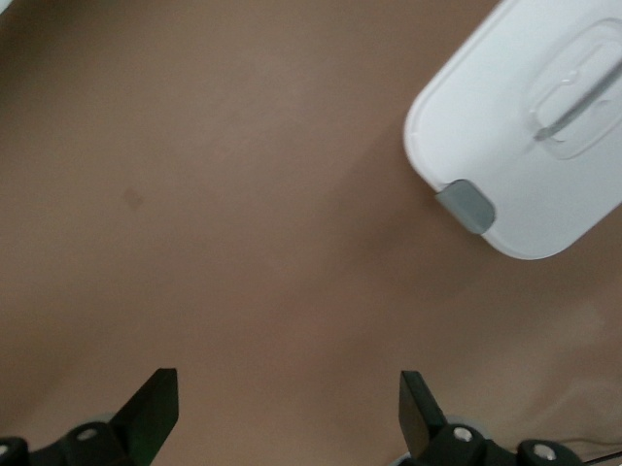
Pixel (103, 378) sits 645 millimetres from the camera.
The scene depth at pixel (484, 346) is 606 millimetres.
When pixel (377, 30) and pixel (518, 314) are compared by camera distance, the farther is pixel (518, 314).
Between pixel (168, 266) and pixel (177, 437), the greater distance from the camera belongs to pixel (177, 437).
Straight-line distance, pixel (377, 30) to pixel (103, 378): 698 millimetres.
The direct distance between pixel (177, 437) and pixel (518, 314) works out to 623 millimetres.
The camera sees pixel (228, 172) at a depth of 541 millimetres.
Straight-line distance, pixel (228, 172) to pixel (484, 346): 486 millimetres.
